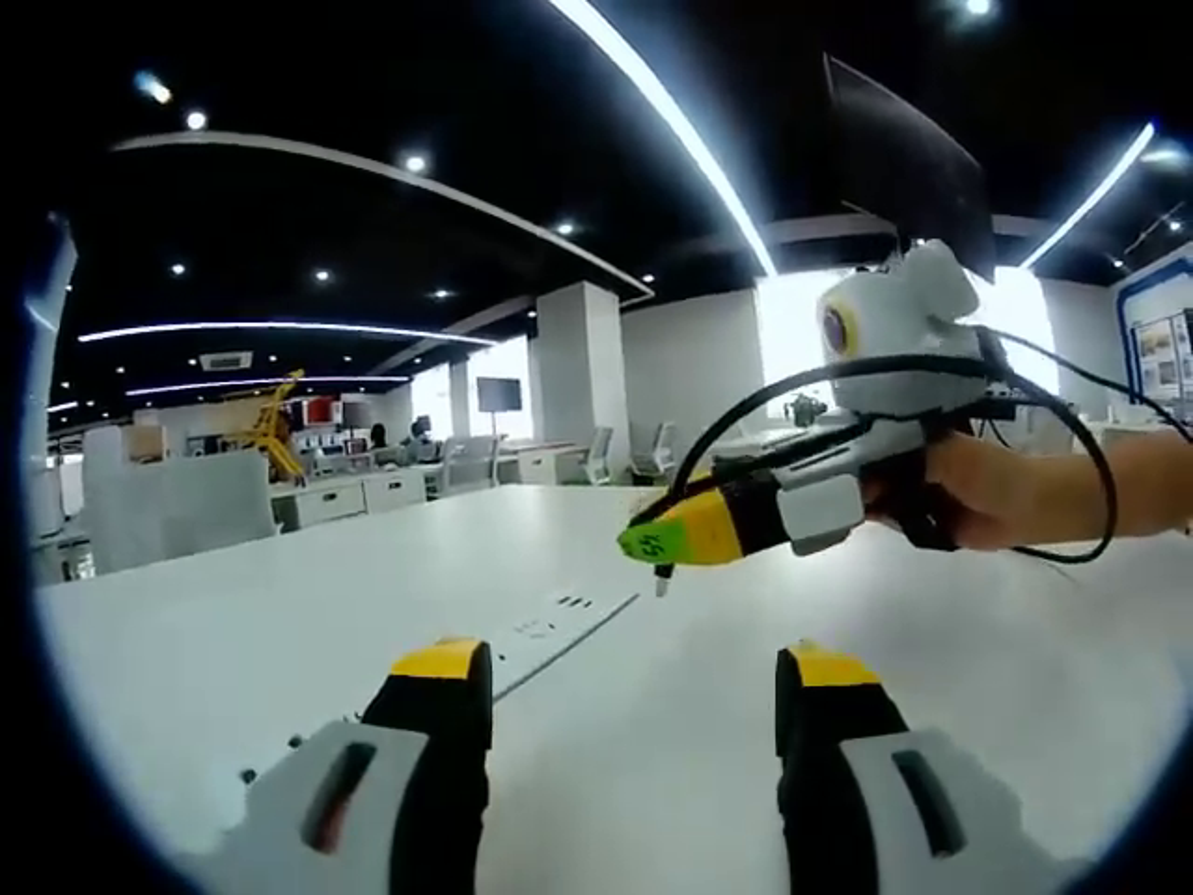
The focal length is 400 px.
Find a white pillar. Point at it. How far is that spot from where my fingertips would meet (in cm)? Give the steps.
Where the fingertips would meet: at (617, 609), depth ≈ 12.4 cm
White pillar: at (582, 364), depth ≈ 398.0 cm
Forward = object depth - fingertip depth = 398.0 - 12.4 = 385.6 cm
Right of the fingertips ≈ -43.6 cm
Down from the fingertips ≈ -100.8 cm
Total distance = √(forward² + right² + down²) = √(385.6² + (-43.6)² + (-100.8)²) = 400.9 cm
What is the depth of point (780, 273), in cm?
396.4
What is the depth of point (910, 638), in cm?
15.3
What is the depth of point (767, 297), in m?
4.127
